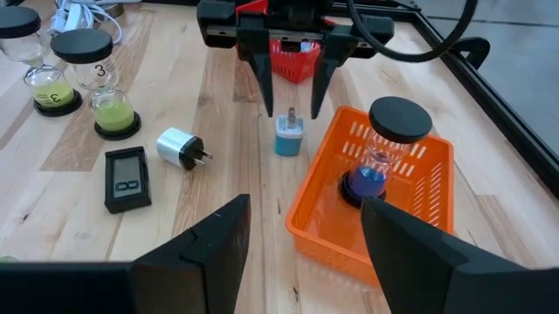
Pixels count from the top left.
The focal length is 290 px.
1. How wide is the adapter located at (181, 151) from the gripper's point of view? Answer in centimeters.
3.2 cm
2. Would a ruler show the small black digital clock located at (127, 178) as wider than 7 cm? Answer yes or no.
no
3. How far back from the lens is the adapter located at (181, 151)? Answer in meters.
0.266 m
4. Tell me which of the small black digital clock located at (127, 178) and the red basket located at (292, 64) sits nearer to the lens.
the small black digital clock
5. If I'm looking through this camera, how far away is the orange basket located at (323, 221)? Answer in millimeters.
261 mm
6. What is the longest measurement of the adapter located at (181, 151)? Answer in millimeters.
45 mm
